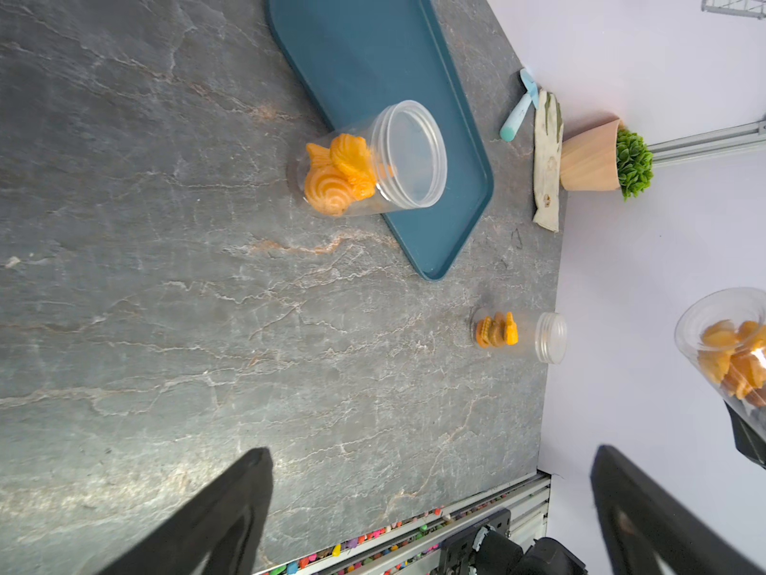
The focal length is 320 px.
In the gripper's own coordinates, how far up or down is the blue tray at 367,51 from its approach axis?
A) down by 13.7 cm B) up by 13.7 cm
B) up by 13.7 cm
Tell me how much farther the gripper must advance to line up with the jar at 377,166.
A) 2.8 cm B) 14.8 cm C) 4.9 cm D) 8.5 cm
B) 14.8 cm
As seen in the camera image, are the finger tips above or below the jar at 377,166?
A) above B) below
B) below
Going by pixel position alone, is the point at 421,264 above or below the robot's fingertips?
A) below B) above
B) above
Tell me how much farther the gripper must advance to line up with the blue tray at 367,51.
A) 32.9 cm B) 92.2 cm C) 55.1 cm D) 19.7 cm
A) 32.9 cm
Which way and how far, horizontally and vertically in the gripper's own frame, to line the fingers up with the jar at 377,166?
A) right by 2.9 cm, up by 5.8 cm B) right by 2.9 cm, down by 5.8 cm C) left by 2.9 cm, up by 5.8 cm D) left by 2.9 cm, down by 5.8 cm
C) left by 2.9 cm, up by 5.8 cm
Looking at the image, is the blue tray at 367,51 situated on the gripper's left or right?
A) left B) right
A) left
